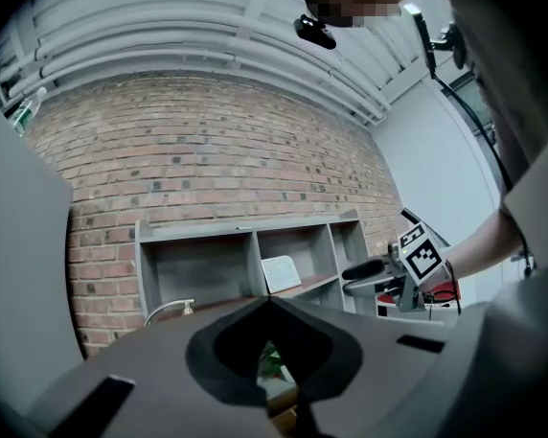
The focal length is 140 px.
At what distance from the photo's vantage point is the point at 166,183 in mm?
465

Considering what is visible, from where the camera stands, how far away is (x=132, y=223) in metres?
0.374

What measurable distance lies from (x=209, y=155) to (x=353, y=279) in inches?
27.30

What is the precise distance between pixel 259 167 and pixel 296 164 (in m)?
0.239

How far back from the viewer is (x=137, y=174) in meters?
0.418

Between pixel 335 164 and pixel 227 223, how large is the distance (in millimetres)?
876

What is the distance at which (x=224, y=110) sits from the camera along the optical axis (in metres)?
0.693

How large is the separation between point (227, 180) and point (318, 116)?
112.6 cm

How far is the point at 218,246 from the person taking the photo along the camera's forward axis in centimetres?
47.7

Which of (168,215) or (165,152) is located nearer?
(168,215)

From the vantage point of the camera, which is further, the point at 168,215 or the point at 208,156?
the point at 208,156

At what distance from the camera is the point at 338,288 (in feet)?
1.659

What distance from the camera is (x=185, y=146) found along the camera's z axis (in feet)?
1.767

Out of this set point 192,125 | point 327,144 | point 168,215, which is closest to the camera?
point 168,215

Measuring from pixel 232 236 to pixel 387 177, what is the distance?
1.918 meters

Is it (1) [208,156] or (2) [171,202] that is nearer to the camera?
(2) [171,202]

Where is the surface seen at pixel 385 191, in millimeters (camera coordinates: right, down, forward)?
(1180, -300, 1317)

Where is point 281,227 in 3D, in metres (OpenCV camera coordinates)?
(0.023, 0.028, 0.463)

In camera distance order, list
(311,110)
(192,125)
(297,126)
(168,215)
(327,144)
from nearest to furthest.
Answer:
(168,215), (192,125), (297,126), (327,144), (311,110)

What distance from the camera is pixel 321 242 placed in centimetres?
58.7

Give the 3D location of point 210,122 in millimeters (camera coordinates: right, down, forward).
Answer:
(-323, -508, 630)

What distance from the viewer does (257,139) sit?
72.3cm

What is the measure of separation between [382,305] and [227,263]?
942 mm
